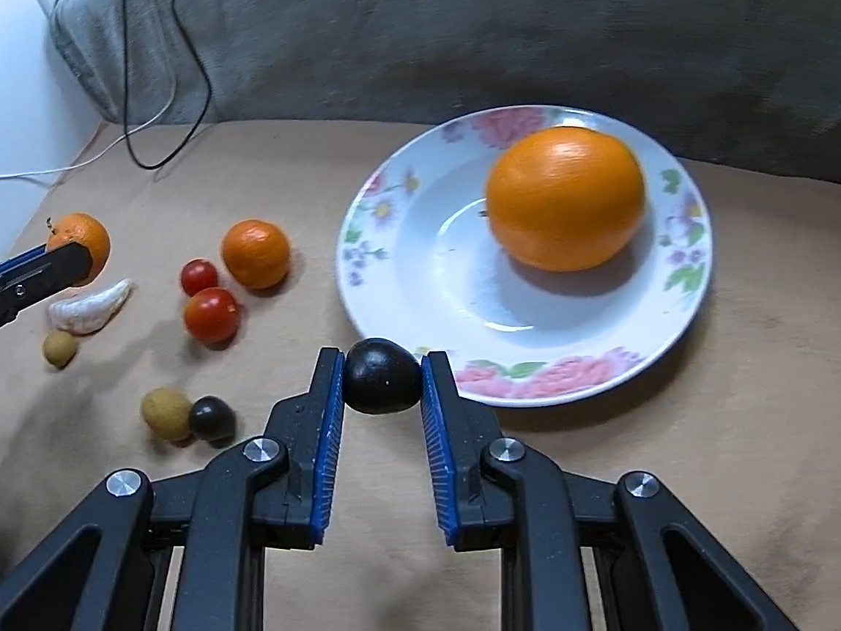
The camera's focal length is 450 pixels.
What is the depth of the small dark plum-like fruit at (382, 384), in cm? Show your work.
Physical span: about 2.0 cm
Opposite edges: (382, 338), (382, 413)
Apparent span = 413 - 338 = 75 px
Depth = focal length * physical span / apparent span = 450 * 2.0 / 75 = 12.0 cm
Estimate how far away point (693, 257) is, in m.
0.160
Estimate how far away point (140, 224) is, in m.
0.347
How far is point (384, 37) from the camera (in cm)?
27.2
